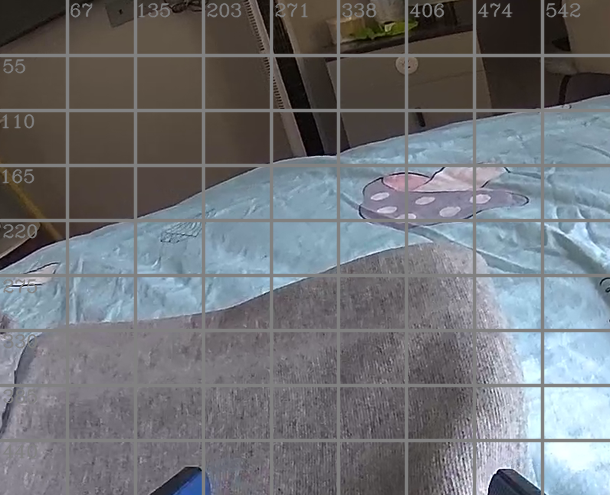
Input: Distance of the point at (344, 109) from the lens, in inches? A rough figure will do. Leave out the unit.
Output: 57
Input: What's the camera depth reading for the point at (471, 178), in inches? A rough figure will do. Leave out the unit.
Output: 18
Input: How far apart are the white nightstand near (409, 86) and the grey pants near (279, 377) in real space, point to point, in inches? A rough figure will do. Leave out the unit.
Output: 50
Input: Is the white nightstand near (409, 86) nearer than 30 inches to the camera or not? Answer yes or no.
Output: No
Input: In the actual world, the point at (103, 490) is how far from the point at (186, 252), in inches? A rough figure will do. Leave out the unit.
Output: 12
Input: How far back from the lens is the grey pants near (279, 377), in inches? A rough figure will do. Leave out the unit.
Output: 10
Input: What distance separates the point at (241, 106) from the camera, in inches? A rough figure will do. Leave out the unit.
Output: 73
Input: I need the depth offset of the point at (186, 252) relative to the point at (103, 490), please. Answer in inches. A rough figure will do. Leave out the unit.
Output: 12
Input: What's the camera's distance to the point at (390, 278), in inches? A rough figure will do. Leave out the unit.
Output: 11
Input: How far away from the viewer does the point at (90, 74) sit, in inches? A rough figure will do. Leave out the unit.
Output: 72
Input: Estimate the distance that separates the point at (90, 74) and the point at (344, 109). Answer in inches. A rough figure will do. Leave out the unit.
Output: 37
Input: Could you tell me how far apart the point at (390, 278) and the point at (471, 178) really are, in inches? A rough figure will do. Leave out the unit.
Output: 9
